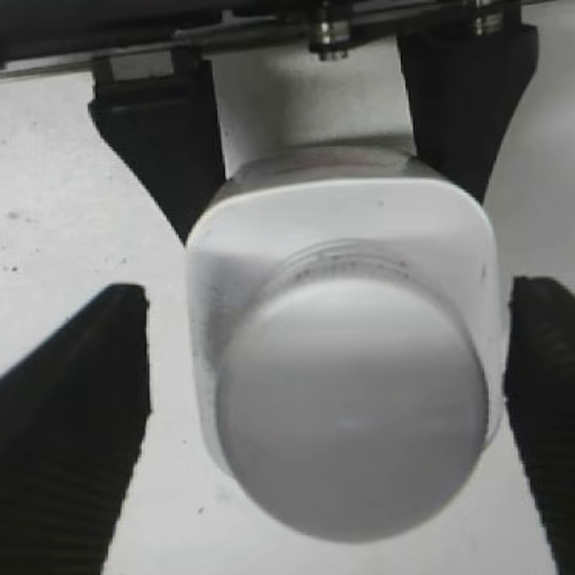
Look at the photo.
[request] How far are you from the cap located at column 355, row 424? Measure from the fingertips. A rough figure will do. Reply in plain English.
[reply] From the fingertips, the distance to the cap located at column 355, row 424 comes to 2 centimeters.
